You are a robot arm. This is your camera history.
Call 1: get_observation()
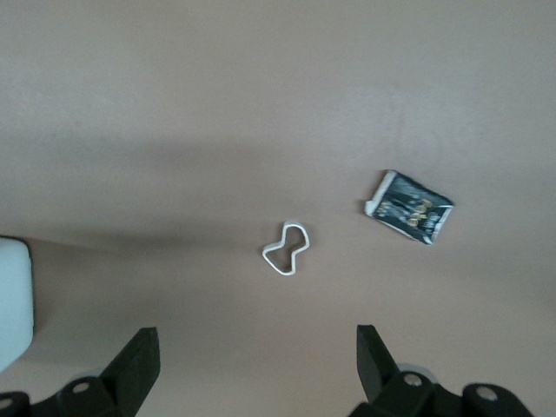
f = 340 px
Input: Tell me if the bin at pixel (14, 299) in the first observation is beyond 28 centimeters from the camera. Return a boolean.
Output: true
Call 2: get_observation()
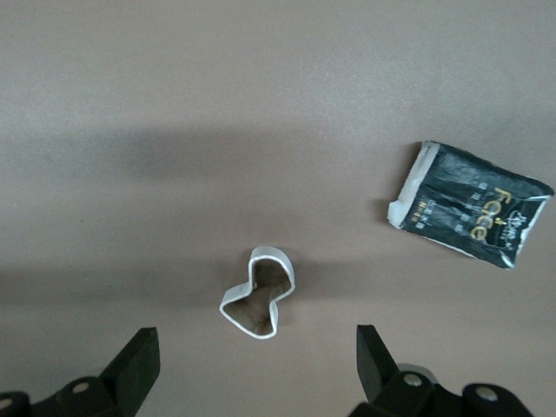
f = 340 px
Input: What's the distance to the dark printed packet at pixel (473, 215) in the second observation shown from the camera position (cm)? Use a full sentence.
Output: The dark printed packet at pixel (473, 215) in the second observation shown lies at roughly 18.2 centimeters from the camera.
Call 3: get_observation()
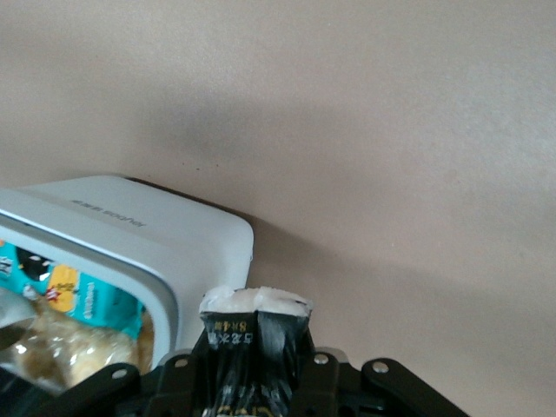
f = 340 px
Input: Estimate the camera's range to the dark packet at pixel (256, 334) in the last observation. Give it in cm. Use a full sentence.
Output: The dark packet at pixel (256, 334) in the last observation sits 11.9 centimeters from the camera.
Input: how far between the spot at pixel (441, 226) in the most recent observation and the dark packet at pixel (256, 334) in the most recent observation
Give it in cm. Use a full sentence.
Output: A straight line from the spot at pixel (441, 226) in the most recent observation to the dark packet at pixel (256, 334) in the most recent observation would be 15.6 centimeters long.
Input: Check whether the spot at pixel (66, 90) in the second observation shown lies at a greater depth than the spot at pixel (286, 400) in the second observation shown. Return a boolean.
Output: false
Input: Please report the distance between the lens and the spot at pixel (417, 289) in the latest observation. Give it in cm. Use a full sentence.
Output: Measured from the camera, the spot at pixel (417, 289) in the latest observation is 23.4 centimeters away.
